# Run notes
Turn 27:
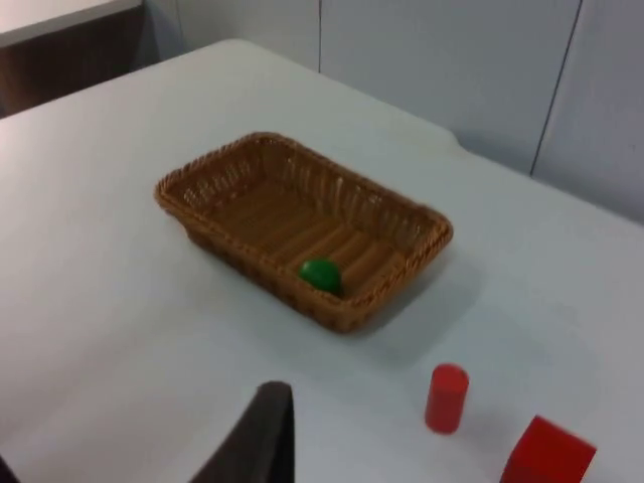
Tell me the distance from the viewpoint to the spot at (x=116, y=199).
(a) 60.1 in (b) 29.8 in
b
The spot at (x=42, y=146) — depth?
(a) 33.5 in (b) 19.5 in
a
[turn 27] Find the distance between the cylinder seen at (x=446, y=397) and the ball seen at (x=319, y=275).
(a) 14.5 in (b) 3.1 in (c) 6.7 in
c
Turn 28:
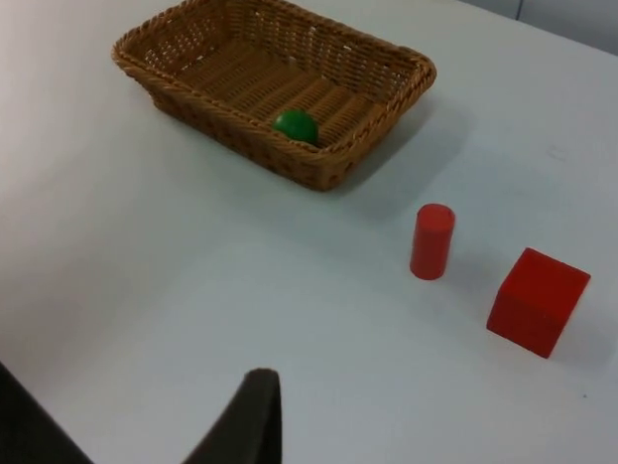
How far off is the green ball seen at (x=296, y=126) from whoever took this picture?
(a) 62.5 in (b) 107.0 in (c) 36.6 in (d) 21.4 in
d
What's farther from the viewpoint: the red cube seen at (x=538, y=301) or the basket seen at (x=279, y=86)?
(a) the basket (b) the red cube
a
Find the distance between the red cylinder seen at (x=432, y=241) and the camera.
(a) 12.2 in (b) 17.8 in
b
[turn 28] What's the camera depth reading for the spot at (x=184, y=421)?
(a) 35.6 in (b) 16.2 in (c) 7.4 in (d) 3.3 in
b
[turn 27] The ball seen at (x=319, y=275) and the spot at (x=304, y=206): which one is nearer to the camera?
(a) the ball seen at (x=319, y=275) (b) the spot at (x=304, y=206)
a
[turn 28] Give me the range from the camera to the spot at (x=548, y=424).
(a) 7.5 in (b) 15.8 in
b
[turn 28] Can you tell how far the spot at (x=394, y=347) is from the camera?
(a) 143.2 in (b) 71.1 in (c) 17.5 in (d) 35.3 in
c
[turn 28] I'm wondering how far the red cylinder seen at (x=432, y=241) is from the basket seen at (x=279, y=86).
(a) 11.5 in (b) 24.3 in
a
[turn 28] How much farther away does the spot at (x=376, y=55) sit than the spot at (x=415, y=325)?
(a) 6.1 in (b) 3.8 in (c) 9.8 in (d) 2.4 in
a
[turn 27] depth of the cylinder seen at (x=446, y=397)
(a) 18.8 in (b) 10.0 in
a
